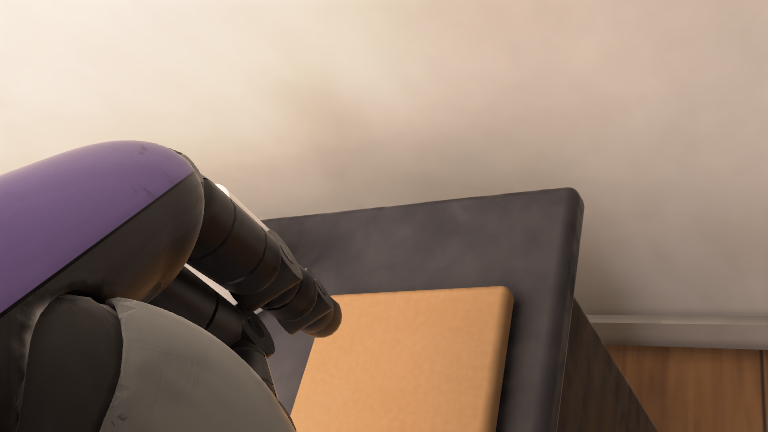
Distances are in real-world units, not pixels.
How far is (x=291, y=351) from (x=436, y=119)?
0.388 meters

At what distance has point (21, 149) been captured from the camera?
1183 mm

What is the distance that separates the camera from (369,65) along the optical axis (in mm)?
750

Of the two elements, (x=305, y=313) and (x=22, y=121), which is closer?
(x=305, y=313)

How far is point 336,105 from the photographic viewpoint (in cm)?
82.8

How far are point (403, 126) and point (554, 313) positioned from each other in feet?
1.483

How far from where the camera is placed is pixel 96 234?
139mm

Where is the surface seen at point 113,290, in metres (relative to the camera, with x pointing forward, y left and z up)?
(0.140, 0.060, -0.017)

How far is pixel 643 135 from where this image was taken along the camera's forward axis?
0.726 meters

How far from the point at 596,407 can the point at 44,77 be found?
2.940 feet

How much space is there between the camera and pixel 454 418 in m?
0.395

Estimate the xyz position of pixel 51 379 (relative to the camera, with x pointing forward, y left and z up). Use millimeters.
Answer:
(110, 58, -29)

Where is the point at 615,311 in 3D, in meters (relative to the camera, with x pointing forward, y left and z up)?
(1.089, -0.401, -0.165)

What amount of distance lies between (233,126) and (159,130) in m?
0.147

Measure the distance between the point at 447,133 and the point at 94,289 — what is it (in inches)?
27.88

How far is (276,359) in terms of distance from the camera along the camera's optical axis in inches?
20.87

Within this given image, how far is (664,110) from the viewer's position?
686 millimetres

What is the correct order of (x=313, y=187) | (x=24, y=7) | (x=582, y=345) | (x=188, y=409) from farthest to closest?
(x=313, y=187) > (x=24, y=7) > (x=582, y=345) > (x=188, y=409)

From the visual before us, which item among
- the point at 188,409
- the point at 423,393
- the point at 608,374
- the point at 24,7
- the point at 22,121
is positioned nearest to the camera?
the point at 188,409

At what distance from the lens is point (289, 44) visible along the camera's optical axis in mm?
757

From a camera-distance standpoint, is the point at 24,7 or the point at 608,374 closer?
the point at 608,374

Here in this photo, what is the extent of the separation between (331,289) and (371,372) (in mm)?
114

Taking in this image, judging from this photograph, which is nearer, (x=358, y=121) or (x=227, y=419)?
(x=227, y=419)
